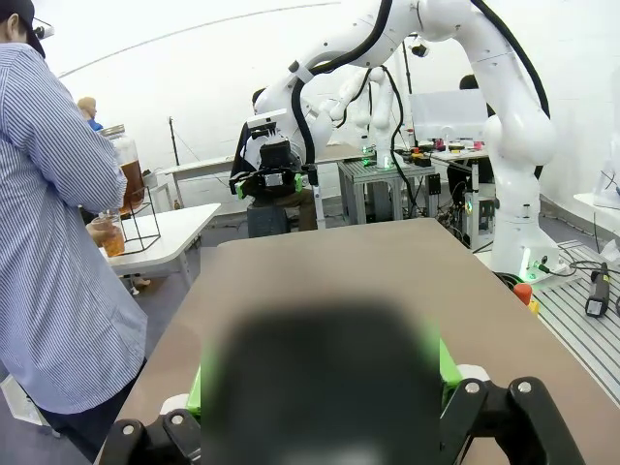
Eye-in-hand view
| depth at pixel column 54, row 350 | 398 millimeters |
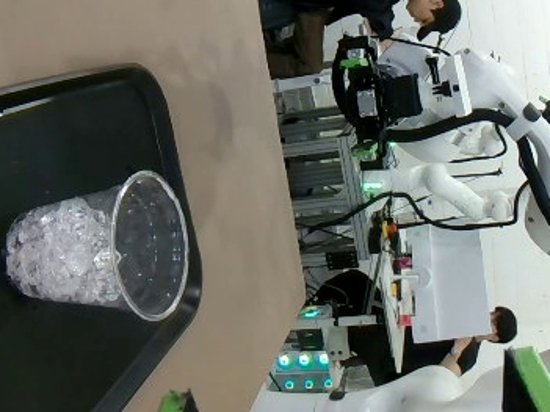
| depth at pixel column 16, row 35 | 378 millimeters |
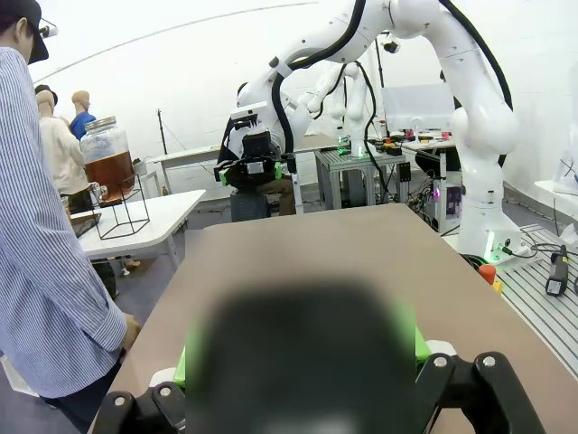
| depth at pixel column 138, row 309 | 2123 millimeters |
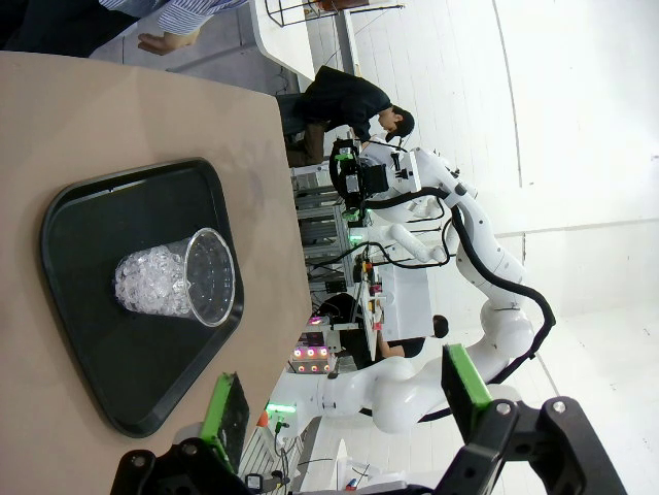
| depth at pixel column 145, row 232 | 389 millimeters |
